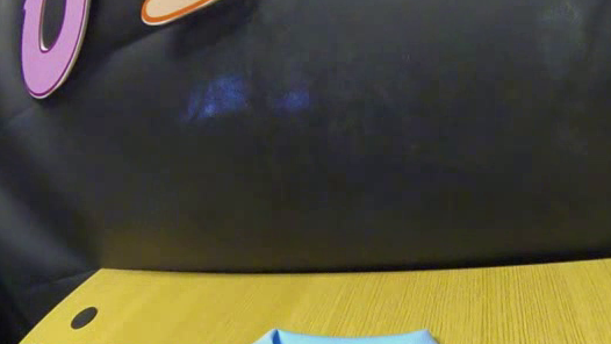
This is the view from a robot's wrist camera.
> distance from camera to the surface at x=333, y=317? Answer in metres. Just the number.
0.306
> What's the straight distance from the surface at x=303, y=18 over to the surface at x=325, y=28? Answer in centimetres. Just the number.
2.4
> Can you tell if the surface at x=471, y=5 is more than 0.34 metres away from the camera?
nope
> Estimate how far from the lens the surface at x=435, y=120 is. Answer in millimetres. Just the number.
278
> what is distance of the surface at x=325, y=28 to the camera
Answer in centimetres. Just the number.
28.6
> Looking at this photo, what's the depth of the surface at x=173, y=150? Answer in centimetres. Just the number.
38.9
